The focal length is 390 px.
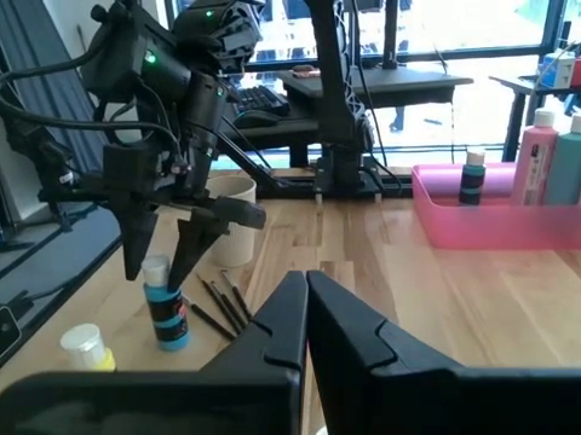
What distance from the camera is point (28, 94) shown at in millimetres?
2379

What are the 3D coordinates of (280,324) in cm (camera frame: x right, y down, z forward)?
(-0.2, 2.0, 7.2)

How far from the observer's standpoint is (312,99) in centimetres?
105.3

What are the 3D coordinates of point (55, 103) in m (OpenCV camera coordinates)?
(-1.623, -0.789, 2.625)

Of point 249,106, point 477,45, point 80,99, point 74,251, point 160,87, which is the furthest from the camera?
point 477,45

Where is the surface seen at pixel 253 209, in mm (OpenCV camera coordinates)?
(-33, -7, 346)

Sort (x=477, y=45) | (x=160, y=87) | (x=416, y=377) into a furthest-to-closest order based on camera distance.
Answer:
(x=477, y=45) → (x=160, y=87) → (x=416, y=377)

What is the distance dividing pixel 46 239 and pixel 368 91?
7.686 ft

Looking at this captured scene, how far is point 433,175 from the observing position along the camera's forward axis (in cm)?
68.6

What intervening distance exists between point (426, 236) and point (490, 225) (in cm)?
9.0

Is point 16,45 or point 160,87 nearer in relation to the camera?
point 160,87

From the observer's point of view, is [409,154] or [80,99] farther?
[409,154]

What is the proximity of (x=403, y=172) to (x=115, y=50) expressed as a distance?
620mm

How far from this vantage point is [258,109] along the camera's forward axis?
3.632 feet

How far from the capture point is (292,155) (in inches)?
41.12

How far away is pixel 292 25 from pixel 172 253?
323.1cm

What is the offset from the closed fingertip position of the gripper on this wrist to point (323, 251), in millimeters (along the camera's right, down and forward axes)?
(41, 30, 452)

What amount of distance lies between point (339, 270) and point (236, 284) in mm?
135

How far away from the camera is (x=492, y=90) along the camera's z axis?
327.9cm

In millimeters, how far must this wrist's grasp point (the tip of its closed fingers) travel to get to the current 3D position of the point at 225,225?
267

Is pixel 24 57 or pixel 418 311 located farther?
pixel 24 57

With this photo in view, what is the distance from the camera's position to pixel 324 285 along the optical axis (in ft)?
0.31

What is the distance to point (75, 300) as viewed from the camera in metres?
0.48

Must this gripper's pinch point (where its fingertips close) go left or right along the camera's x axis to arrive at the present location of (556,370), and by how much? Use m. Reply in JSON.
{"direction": "right", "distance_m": 0.018}

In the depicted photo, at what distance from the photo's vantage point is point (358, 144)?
69.2cm

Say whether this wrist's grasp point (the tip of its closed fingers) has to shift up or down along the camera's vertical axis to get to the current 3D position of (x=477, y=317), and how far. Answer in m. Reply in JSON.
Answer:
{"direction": "down", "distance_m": 0.088}

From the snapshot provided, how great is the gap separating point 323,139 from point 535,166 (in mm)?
322
